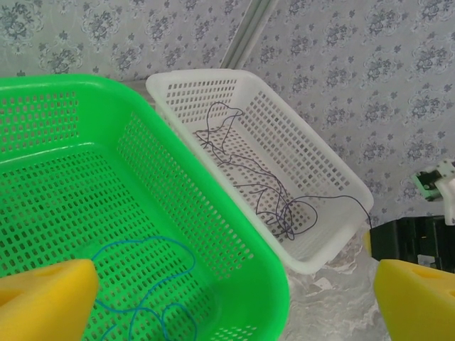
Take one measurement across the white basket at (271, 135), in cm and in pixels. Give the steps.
Real span ≈ 35.1 cm
Opposite edges: (195, 69), (343, 246)
Span in the image = √((343 − 195)² + (246 − 69)²) = 231 px
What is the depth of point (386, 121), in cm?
58.2
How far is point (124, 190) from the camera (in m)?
0.381
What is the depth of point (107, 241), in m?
0.329
